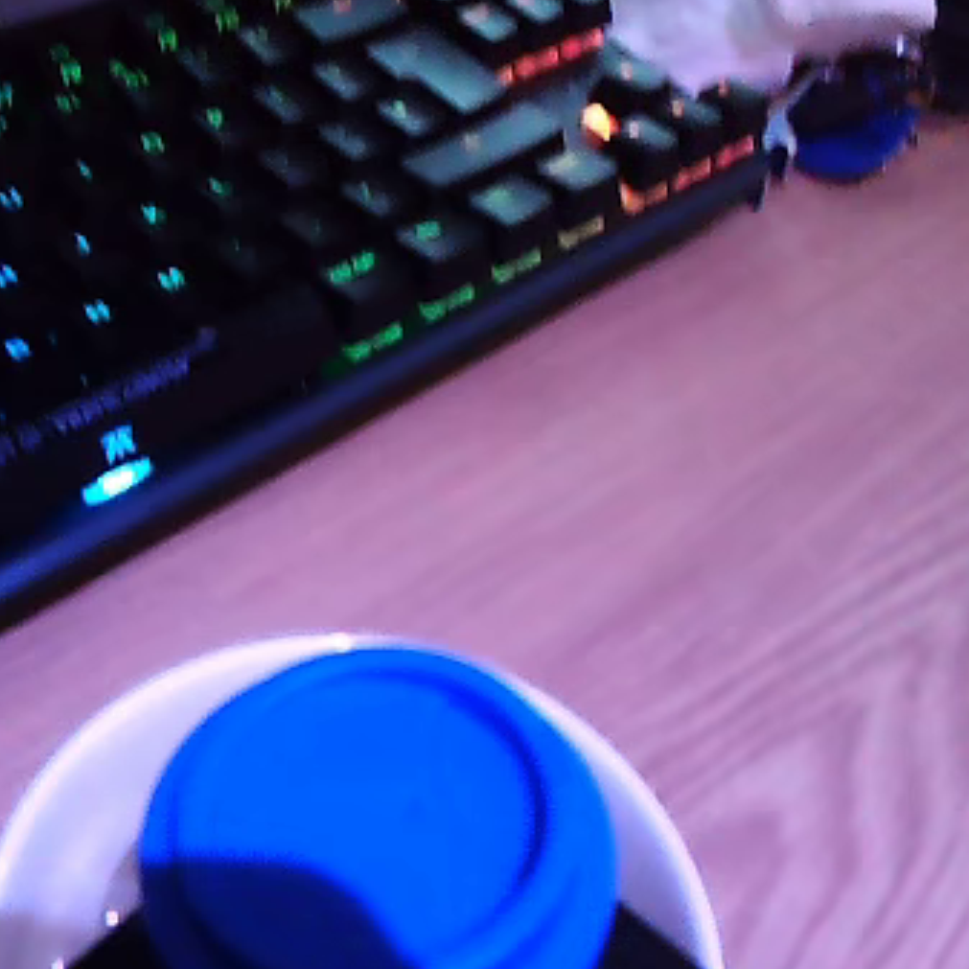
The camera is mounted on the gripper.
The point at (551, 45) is 3.6 centimeters above the work surface.
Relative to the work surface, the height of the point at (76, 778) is 7.8 centimeters.
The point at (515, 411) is 0.0 centimeters above the work surface.
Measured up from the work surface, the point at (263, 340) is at 3.6 centimeters.
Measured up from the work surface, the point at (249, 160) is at 3.9 centimeters.
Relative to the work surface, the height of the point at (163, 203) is 4.0 centimeters.
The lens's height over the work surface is 21.4 centimeters.
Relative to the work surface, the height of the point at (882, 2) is 3.9 centimeters.
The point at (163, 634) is 0.0 centimeters above the work surface.
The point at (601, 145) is 3.2 centimeters above the work surface.
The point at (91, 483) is 2.8 centimeters above the work surface.
